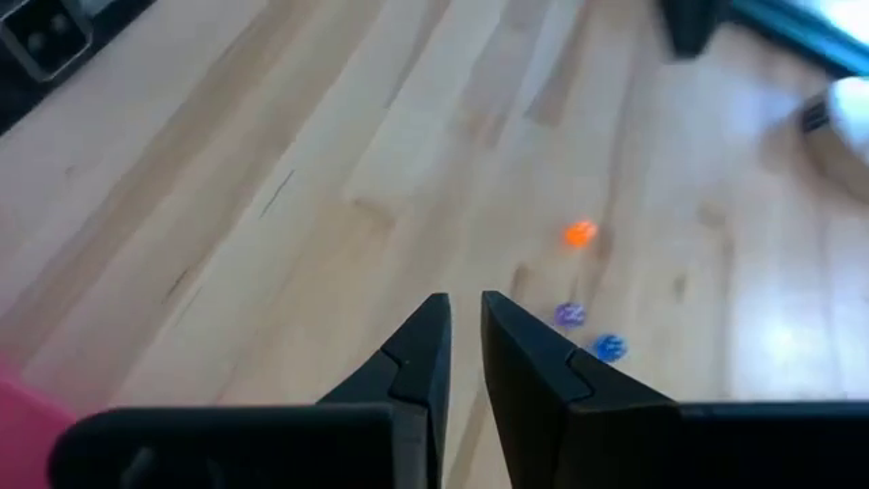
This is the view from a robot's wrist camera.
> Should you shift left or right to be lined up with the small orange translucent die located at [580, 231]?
Right, that's it.
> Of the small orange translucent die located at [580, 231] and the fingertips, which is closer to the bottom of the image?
The fingertips are closer to the bottom edge than the small orange translucent die located at [580, 231].
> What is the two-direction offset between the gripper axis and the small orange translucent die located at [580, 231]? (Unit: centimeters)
It's 10 cm right and 5 cm down in the gripper's frame.
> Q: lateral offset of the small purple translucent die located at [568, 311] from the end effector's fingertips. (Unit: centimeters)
8 cm right or so.
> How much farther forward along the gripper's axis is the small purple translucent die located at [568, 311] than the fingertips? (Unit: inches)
7 in ahead.
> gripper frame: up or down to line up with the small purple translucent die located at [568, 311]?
For pointing at the small purple translucent die located at [568, 311], the required vertical shift in the gripper's own frame is down.
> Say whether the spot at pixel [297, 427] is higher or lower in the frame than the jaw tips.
In the frame, the spot at pixel [297, 427] appears lower than the jaw tips.
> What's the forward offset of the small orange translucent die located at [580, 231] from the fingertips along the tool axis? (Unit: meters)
0.21 m along the approach axis.
